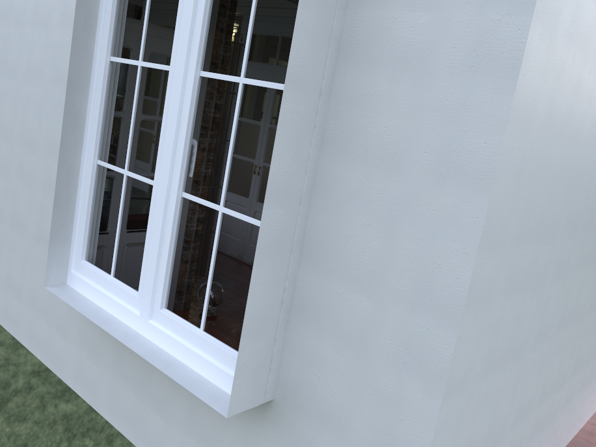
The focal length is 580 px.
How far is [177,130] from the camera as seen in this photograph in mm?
2587

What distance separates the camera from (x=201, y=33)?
2470mm

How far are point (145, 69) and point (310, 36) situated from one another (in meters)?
2.42

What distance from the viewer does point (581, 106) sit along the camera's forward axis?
2.26 metres

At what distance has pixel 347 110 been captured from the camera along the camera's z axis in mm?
2131

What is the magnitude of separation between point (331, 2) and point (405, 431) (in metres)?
1.54

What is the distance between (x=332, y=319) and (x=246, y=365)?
37 centimetres

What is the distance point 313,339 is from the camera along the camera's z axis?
7.50ft

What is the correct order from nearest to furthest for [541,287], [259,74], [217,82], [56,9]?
[541,287]
[56,9]
[217,82]
[259,74]

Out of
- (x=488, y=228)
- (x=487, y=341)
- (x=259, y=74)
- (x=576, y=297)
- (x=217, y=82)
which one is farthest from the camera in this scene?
(x=259, y=74)

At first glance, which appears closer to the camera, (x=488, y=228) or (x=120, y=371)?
(x=488, y=228)

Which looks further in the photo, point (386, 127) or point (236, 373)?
point (236, 373)

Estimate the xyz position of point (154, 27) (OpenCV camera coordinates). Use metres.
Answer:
(-1.02, -1.40, 4.06)

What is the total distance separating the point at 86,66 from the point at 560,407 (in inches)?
130

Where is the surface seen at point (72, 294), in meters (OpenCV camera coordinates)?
(-1.21, 0.38, 3.13)

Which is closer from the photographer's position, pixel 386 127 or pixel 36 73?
pixel 386 127

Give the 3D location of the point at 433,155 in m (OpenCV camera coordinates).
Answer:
(0.45, -0.23, 1.91)

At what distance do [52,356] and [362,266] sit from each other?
8.08ft

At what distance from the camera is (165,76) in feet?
14.0

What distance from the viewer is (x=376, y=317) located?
82.2 inches

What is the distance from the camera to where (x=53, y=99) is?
11.7ft

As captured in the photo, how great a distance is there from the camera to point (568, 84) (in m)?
2.08

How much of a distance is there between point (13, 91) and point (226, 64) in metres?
1.57
